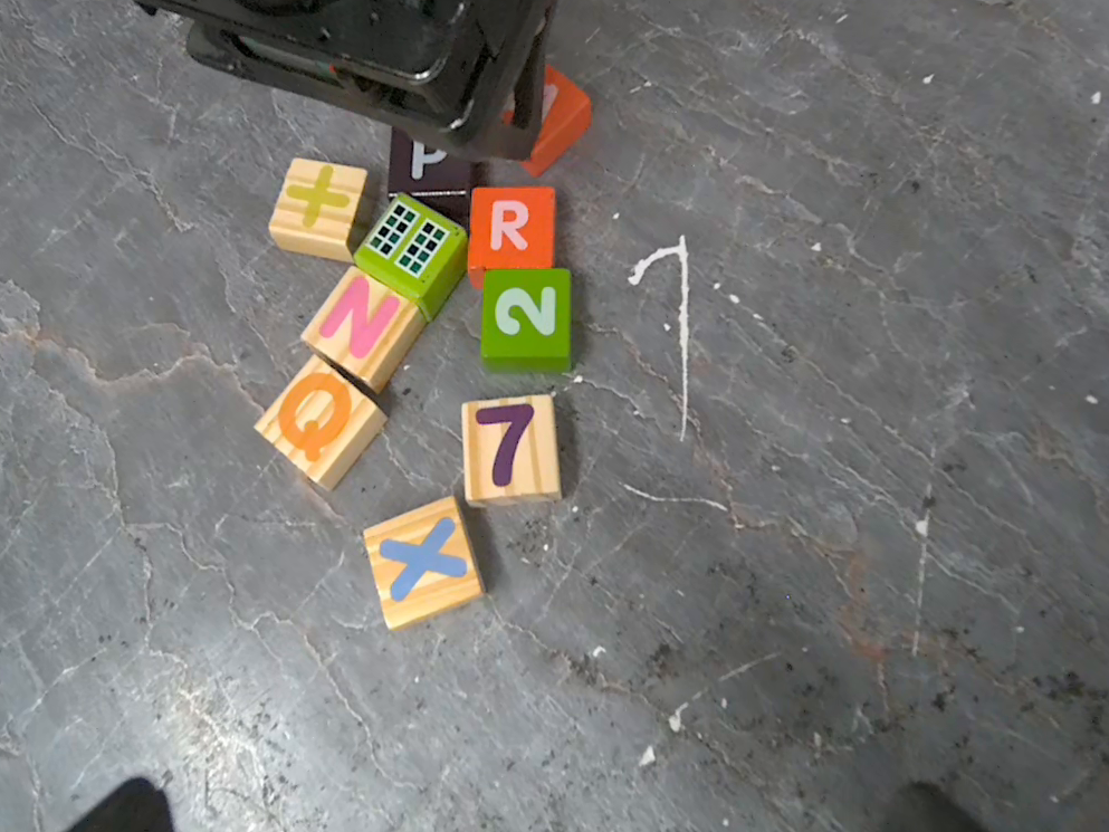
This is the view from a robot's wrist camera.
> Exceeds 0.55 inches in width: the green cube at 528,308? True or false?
true
